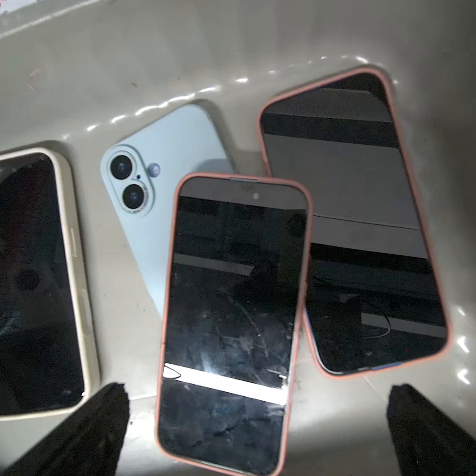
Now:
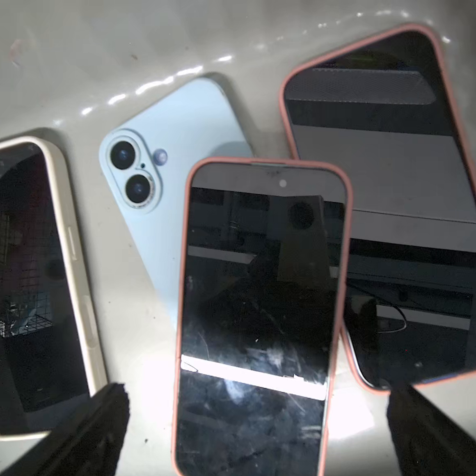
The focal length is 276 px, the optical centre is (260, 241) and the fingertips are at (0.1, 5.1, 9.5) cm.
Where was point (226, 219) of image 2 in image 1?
[220, 230]
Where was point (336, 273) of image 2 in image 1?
[299, 272]
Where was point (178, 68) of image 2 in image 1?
[172, 95]
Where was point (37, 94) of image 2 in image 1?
[49, 113]
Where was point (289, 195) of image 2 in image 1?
[261, 206]
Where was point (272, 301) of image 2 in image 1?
[245, 296]
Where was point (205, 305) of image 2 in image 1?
[188, 299]
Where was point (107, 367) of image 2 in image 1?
[99, 354]
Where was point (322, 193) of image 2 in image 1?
[289, 206]
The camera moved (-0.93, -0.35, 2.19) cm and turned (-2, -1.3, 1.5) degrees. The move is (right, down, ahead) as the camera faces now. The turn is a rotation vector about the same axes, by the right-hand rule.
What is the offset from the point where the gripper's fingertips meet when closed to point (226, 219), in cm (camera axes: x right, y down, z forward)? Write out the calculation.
Same point in image 1: (220, 230)
Lens distortion: small
Corrected for the turn = (220, 230) rotated by (2, 1.3, -1.5) degrees = (226, 221)
Disparity in y = 221 − 219 = 2 px, too small to triangulate
Depth by eye ≈ 12.5 cm
Right of the camera = (x − centre x) × depth / focal length = (226 − 260) × 12.5 / 276 = -1.5 cm
Down from the camera = (y − centre y) × depth / focal length = (219 − 241) × 12.5 / 276 = -1.0 cm
Offset = (right, down, depth) − fingertips = (-1.5, -1.0, 12.5) − (0.1, 5.1, 9.5) = (-1.6, -6.1, 3.0) cm
Between the fingers? no
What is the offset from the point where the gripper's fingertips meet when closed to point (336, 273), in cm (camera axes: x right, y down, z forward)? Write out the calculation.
Same point in image 1: (299, 272)
Lens distortion: small
Corrected for the turn = (299, 272) rotated by (2, 1.3, -1.5) degrees = (306, 261)
Disparity in x = 306 − 336 = -30 px
Pixels from centre = 306 − 260 = 46 px
Depth = (focal length × move right − pixels from centre × move ahead) / disparity = (276 × (-0.93) − 46 × 2.19) / (-30) = (-256.68 − 100.74) / (-30) = -357.42 / (-30) = 11.9 cm
Right of the camera = (x − centre x) × depth / focal length = (336 − 260) × 11.9 / 276 = 3.3 cm
Down from the camera = (y − centre y) × depth / focal length = (273 − 241) × 11.9 / 276 = 1.4 cm
Offset = (right, down, depth) − fingertips = (3.3, 1.4, 11.9) − (0.1, 5.1, 9.5) = (3.2, -3.7, 2.4) cm
Between the fingers? no
